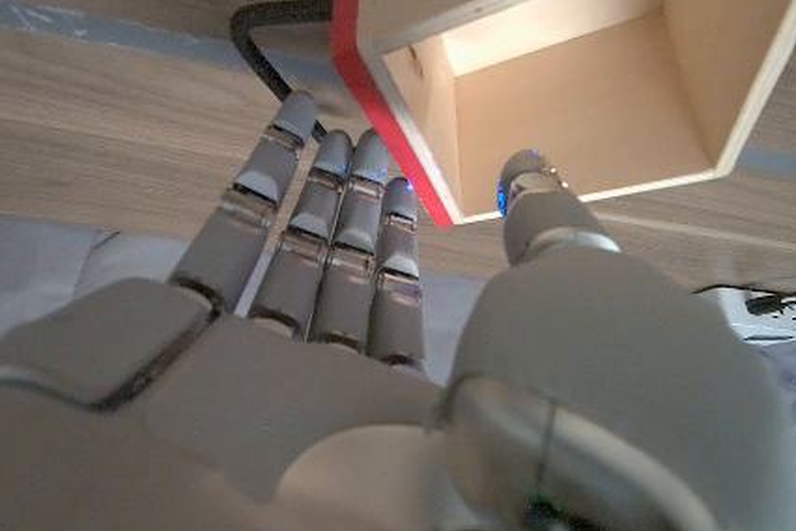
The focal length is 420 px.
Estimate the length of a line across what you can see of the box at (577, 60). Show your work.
Physical size: about 13.0 cm
Edges: (335, 60), (785, 60)
Size in pixels = 785 - 335 = 450 px
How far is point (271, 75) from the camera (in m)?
0.199
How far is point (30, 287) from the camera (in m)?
0.412
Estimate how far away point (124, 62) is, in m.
0.246
